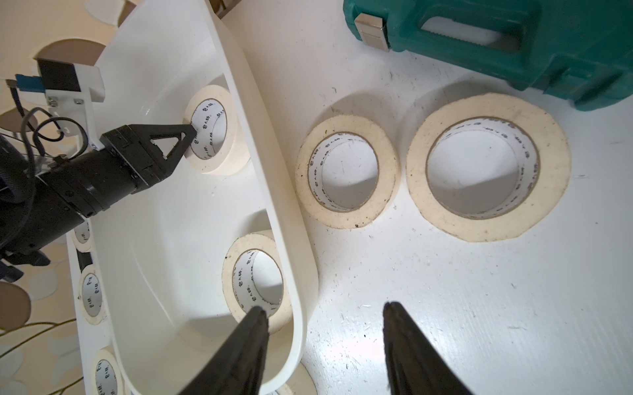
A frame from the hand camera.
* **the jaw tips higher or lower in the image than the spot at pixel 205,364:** higher
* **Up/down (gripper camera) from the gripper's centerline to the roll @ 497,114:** up
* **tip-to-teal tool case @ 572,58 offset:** 7 inches right; 4 inches up; 5 inches forward
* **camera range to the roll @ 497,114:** 7 inches
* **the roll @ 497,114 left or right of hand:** right
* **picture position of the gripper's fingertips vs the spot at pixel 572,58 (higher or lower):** lower
